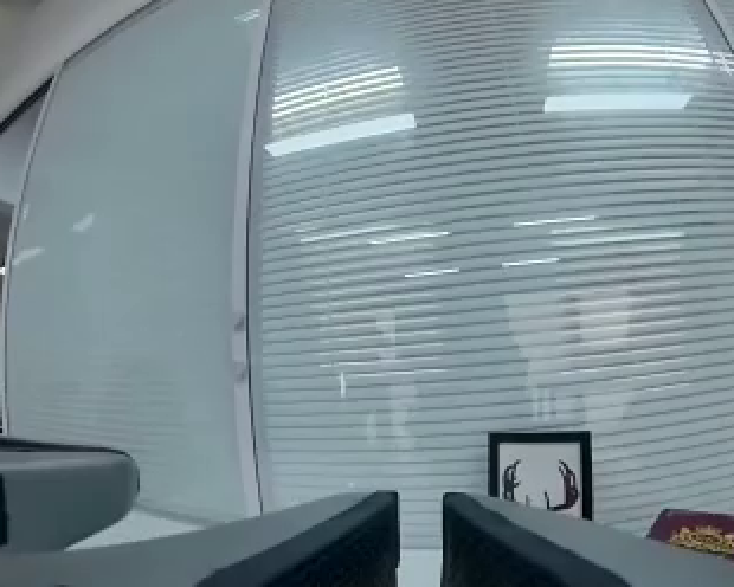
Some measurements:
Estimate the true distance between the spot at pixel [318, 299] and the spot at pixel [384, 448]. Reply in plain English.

roughly 29.6cm

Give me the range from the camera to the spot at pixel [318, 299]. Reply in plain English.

Somewhere near 67.0cm.

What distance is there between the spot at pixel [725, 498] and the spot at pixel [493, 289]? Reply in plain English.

Close to 57.4cm.

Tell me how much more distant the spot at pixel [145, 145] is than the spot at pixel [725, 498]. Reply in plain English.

About 53.9cm further away.

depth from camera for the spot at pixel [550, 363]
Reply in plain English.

Somewhere near 52.4cm.

